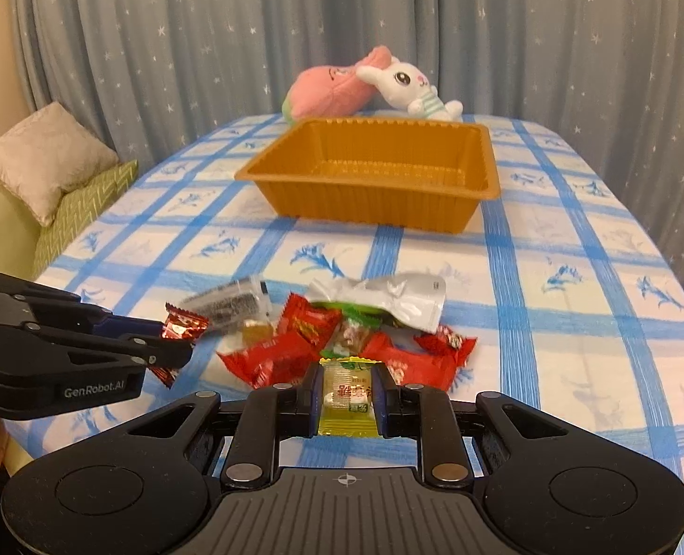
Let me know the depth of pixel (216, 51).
Seen from the camera, pixel (216, 51) lies at a depth of 78.5 cm.

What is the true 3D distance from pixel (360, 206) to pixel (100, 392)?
The vector from pixel (360, 206) to pixel (100, 392) has a length of 29.3 cm.

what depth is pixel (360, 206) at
Pixel (360, 206) sits 35.2 cm from the camera.

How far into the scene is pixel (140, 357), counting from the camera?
The picture puts pixel (140, 357) at a depth of 13.8 cm.

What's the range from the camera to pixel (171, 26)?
The camera sees pixel (171, 26) at a depth of 72.9 cm.

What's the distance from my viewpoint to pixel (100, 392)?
Looking through the camera, pixel (100, 392) is about 10.8 cm away.

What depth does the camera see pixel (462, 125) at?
Pixel (462, 125) appears at a camera distance of 42.4 cm.

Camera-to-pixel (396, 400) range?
The z-distance from the camera to pixel (396, 400) is 9.4 cm.

